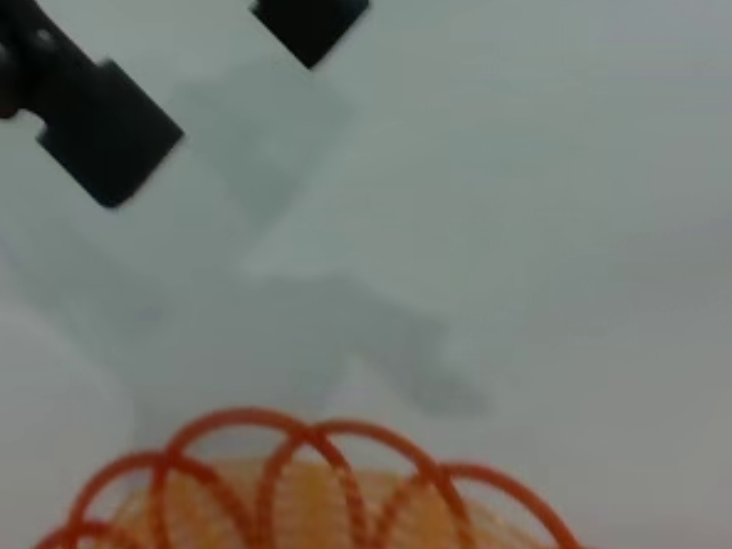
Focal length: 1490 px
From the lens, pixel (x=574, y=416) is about 42.6 cm away.
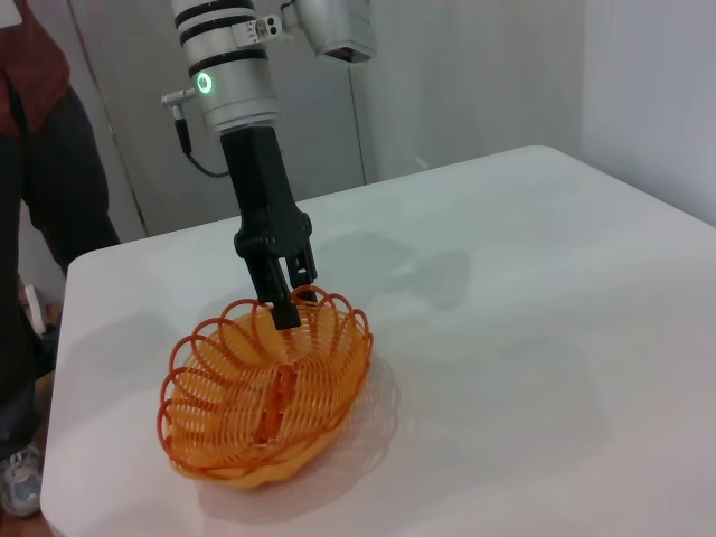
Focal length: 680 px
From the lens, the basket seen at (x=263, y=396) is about 46.6 cm away.
